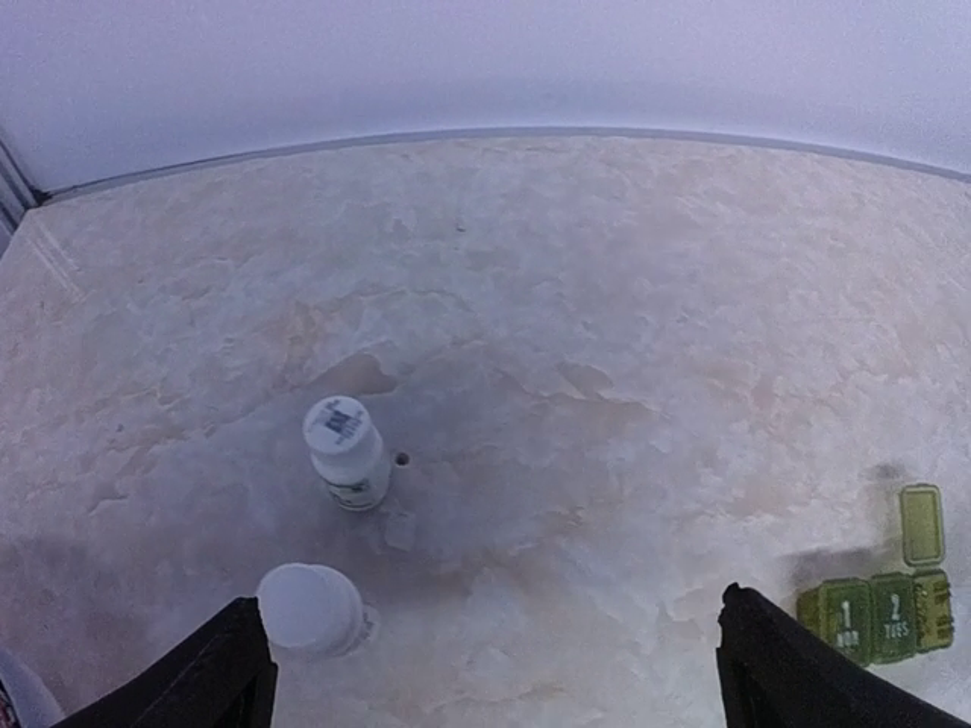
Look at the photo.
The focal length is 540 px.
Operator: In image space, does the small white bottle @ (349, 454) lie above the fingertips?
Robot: Yes.
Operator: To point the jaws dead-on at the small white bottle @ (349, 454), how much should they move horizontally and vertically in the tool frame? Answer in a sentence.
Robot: It's 2.0 in left and 1.0 in down in the gripper's frame.
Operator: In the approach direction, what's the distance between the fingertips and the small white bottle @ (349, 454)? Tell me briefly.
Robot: It's 3.7 in.
